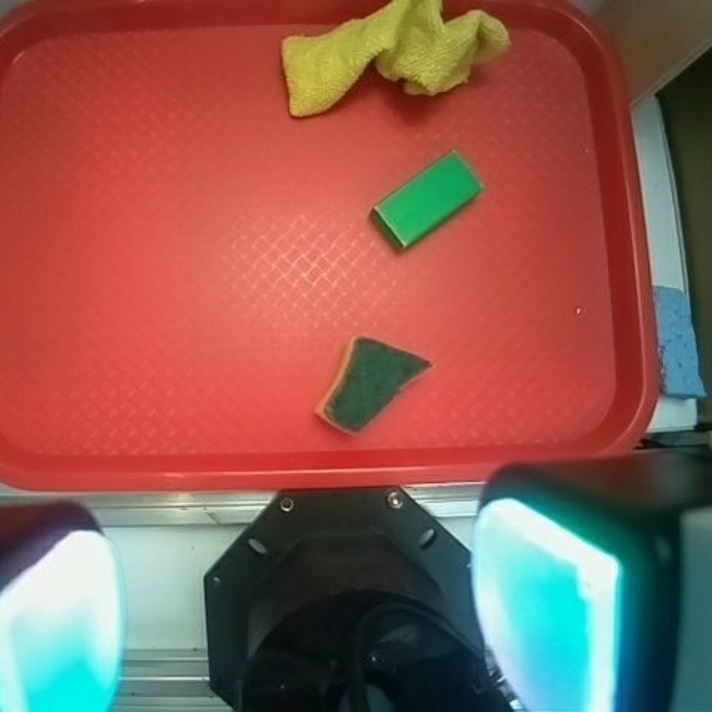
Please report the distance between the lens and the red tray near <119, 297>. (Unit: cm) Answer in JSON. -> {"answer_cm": 29.3}
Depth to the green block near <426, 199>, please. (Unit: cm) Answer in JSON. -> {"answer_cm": 28.4}
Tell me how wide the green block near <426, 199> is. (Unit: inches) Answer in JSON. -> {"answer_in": 1.2}
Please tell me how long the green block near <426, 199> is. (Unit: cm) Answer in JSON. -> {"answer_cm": 6.5}
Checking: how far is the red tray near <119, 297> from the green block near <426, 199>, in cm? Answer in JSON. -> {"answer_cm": 19.1}
